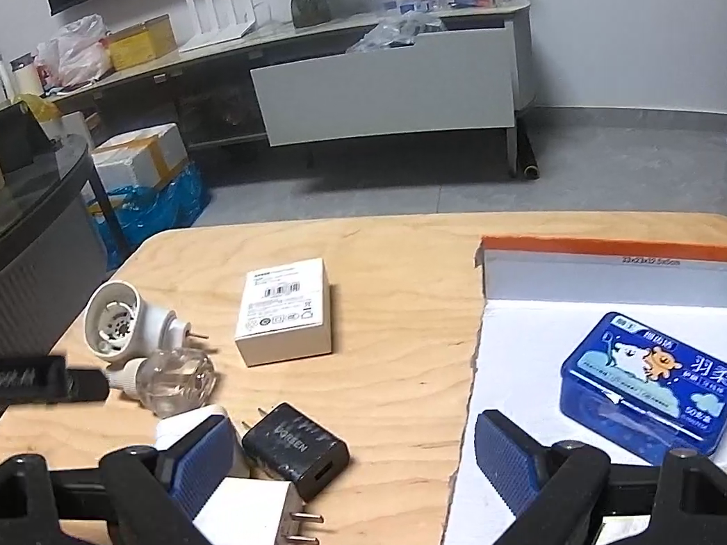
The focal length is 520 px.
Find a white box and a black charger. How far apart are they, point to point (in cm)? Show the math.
White box: at (285, 311), depth ≈ 32.1 cm
Black charger: at (295, 450), depth ≈ 24.3 cm
Gap across the image ≈ 6.8 cm
Depth gap = 32.1 − 24.3 = 7.8 cm
Distance = √(gap across the image² + depth gap²) = √(6.8² + 7.8²) = 10.3 cm
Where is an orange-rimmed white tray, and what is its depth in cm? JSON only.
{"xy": [622, 249], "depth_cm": 28.1}
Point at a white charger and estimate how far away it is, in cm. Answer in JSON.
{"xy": [254, 520], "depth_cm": 21.0}
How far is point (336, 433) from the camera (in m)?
0.27
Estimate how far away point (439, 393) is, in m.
0.28
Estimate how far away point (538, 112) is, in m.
1.48
